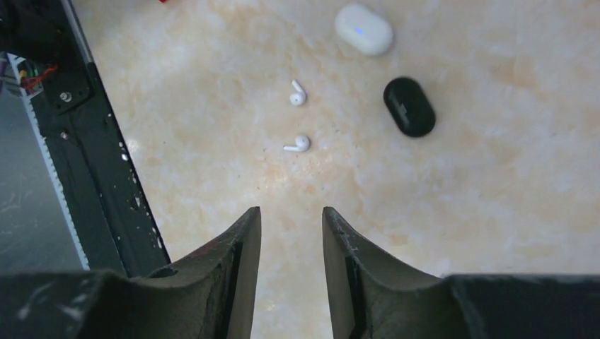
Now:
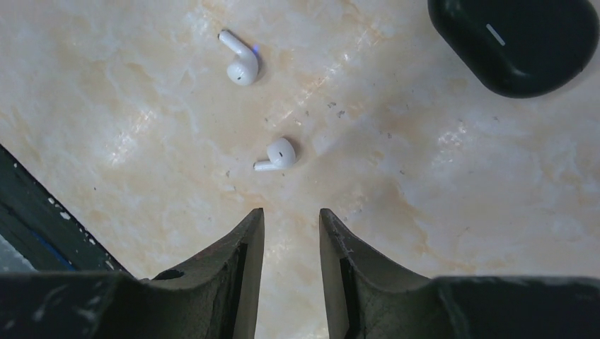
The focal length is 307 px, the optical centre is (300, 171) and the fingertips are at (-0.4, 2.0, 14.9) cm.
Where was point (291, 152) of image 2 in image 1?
[307, 143]
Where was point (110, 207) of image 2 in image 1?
[167, 157]
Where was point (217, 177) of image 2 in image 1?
[257, 150]
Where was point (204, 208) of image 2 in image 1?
[238, 169]
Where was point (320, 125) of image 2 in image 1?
[325, 134]
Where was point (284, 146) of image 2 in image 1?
[304, 138]
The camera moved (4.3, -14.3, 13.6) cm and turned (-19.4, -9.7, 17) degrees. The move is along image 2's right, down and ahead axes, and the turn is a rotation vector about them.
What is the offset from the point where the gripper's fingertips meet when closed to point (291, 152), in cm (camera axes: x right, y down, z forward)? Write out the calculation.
Same point in image 1: (307, 143)
Lens distortion: small
Corrected for the turn = (307, 143) rotated by (19.4, 9.7, -17) degrees = (336, 21)
Shift in y = 21 - 152 = -131 px
Pixels from centre = 21 - 171 = -150 px
Depth = (focal length · move down - pixels from centre · move ahead) / shift = (307 · (-14.3) - (-150) · 13.6) / (-131) = (-4390.1 - (-2040)) / (-131) = -2350.1 / (-131) = 17.9 cm
Right of the camera = (x - centre x) · depth / focal length = (291 - 300) · 17.9 / 307 = -0.5 cm
Down from the camera = (y - centre y) · depth / focal length = (152 - 171) · 17.9 / 307 = -1.1 cm
From the fingertips = (right, down, depth) - fingertips = (-0.5, -1.1, 17.9) - (-0.4, 2.0, 14.9) = (-0.1, -3.1, 3.0) cm
Would the fingertips close on that exact spot? no
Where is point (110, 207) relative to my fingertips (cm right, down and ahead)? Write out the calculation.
Same point in image 1: (167, 157)
Lens distortion: small
Corrected for the turn = (167, 157) rotated by (19.4, 9.7, -17) degrees = (206, 86)
Shift in y = 86 - 207 = -121 px
Pixels from centre = 86 - 171 = -85 px
Depth = (focal length · move down - pixels from centre · move ahead) / shift = (307 · (-14.3) - (-85) · 13.6) / (-121) = (-4390.1 - (-1156)) / (-121) = -3234.1 / (-121) = 26.7 cm
Right of the camera ≈ -16.7 cm
Down from the camera ≈ 3.2 cm
From the fingertips = (right, down, depth) - fingertips = (-16.7, 3.2, 26.7) - (-0.4, 2.0, 14.9) = (-16.3, 1.2, 11.8) cm
Would the fingertips close on that exact spot? no
